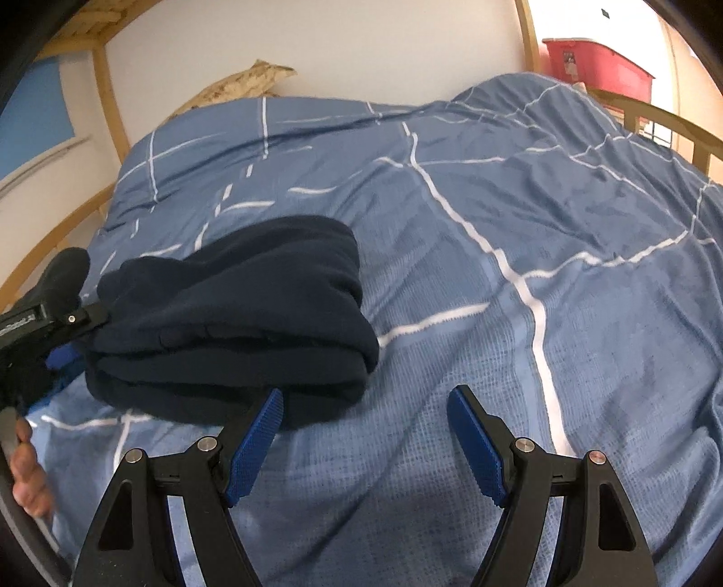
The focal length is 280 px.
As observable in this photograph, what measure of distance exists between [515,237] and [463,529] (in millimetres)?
224

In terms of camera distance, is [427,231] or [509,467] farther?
[427,231]

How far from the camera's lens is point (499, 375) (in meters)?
0.126

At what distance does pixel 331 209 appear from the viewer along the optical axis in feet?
1.001

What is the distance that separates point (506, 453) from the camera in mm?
69

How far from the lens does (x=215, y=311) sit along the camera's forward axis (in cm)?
11.3

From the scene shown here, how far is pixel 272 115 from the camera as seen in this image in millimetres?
594

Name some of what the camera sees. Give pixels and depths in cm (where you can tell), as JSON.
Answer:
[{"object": "red bin", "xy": [597, 63]}, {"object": "patterned pillow", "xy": [244, 86], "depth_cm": 54.3}, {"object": "blue checked bed cover", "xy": [497, 271], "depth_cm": 18.6}]

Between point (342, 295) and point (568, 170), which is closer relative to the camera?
point (342, 295)

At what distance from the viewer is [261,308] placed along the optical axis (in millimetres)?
118

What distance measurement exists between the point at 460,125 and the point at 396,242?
0.450m

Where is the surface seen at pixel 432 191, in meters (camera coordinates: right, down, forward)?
(0.082, -0.147, 0.311)

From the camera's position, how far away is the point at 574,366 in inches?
4.71

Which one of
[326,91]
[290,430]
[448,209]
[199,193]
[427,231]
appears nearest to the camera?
[290,430]

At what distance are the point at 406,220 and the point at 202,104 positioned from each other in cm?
74.8

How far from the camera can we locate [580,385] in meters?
0.112

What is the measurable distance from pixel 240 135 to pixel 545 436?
0.810m

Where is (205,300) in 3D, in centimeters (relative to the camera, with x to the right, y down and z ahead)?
(-7.5, -0.5, 11.7)
